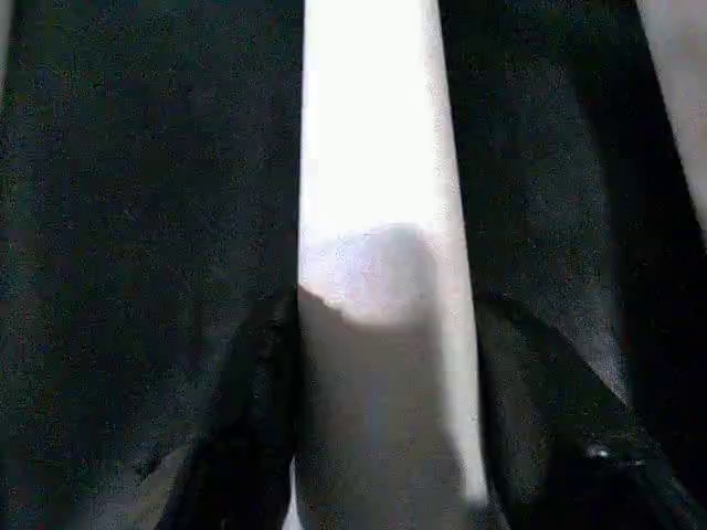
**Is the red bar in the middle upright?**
It's upright, but white, not red.

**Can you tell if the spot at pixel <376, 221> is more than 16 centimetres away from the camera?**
No

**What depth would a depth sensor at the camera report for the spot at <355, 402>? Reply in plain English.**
It's 8.2 centimetres away.

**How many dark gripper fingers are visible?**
Two

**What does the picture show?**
A long white bar runs up the middle between two dark gripper fingers, with a dark, grainy background and pale strips at the edges.

